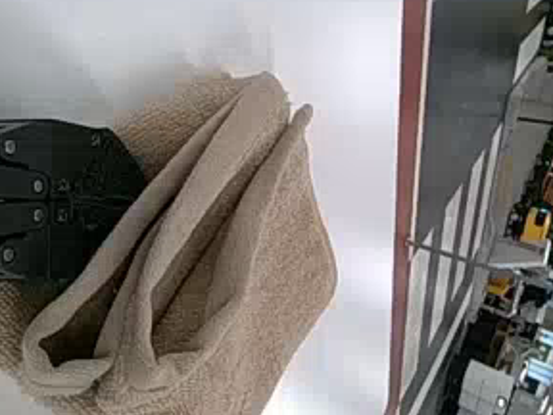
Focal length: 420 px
<question>Less than 4.7 m from the camera: is that where the surface at x=469, y=47 is?</question>
<answer>yes</answer>
<question>Less than 11 m from the camera: is that where the surface at x=525, y=52 is?</question>
<answer>yes</answer>
<question>Less than 5 m from the camera: is that where the surface at x=415, y=41 is?</question>
<answer>yes</answer>
<question>Less than 7.3 m from the camera: is that where the surface at x=515, y=141 is?</question>
<answer>yes</answer>
<question>Less than 1.2 m from the camera: is that where the surface at x=432, y=35 is?</question>
<answer>no</answer>
<question>Less than 4.9 m from the camera: is that where the surface at x=421, y=175 is?</question>
<answer>yes</answer>
<question>Depth to the surface at x=413, y=37, please. In m, please. Number only.</question>
<answer>2.31</answer>
